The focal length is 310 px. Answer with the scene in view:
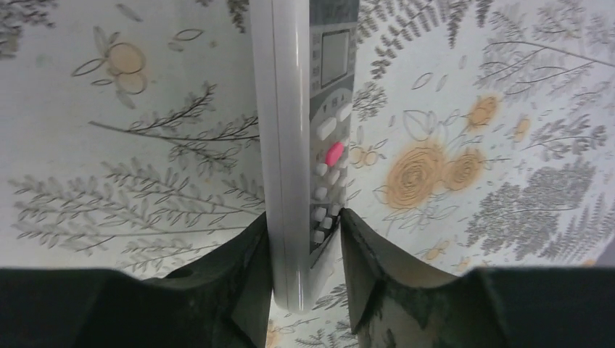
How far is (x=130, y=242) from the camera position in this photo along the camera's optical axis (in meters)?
0.132

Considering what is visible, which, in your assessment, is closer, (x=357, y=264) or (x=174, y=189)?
(x=357, y=264)

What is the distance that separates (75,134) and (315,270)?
0.099 metres

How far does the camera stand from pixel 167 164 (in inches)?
4.88

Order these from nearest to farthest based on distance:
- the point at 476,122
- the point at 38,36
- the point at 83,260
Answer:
the point at 38,36 → the point at 83,260 → the point at 476,122

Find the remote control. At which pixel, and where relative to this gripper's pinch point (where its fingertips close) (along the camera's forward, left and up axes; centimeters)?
[294,109], offset (-6.2, 0.4, 3.7)

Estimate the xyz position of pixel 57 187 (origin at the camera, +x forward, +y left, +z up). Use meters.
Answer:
(0.111, 0.091, -0.004)

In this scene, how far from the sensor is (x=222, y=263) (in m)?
0.083

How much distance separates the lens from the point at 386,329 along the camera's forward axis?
0.062m

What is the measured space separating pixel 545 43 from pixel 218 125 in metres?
0.191

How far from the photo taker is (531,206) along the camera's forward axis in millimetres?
261

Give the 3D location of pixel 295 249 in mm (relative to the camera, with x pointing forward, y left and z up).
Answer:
(111, 5, -25)

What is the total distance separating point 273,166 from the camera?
0.313 feet

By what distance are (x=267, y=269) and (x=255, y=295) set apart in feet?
0.080

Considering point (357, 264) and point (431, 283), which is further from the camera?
point (357, 264)

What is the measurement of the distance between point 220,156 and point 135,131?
3.2cm

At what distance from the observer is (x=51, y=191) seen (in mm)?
111

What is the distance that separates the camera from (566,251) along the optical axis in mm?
340
